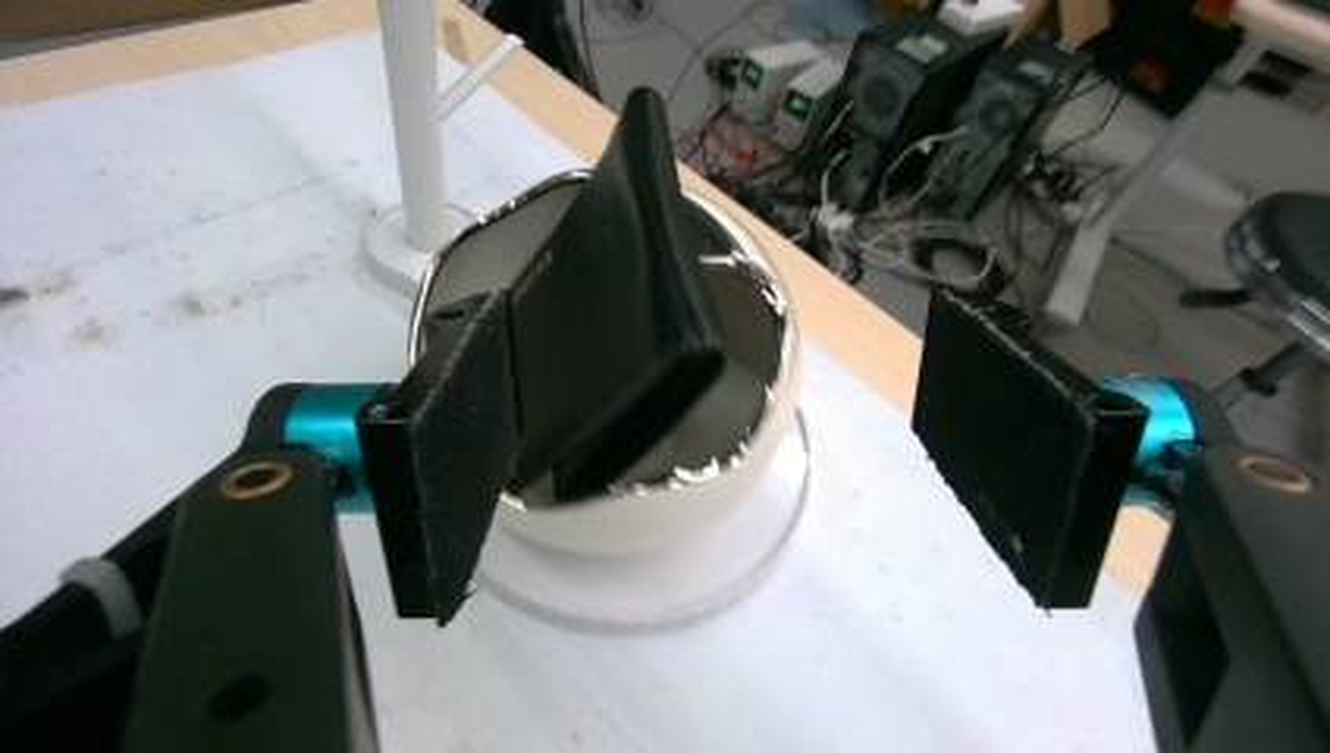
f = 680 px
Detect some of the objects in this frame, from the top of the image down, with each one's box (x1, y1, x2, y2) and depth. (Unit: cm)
1. white stand: [367, 0, 521, 298], 33.8 cm
2. black speaker: [834, 13, 1004, 213], 132.1 cm
3. black speaker: [932, 35, 1092, 220], 138.3 cm
4. white power supply box: [731, 41, 822, 122], 162.4 cm
5. white power supply box: [772, 60, 844, 151], 157.6 cm
6. black wallet: [511, 88, 725, 502], 18.0 cm
7. shiny silver bowl: [408, 173, 800, 555], 19.7 cm
8. black stool: [1214, 191, 1330, 417], 78.2 cm
9. white round base: [367, 204, 477, 298], 32.8 cm
10. white round base: [477, 414, 809, 634], 25.8 cm

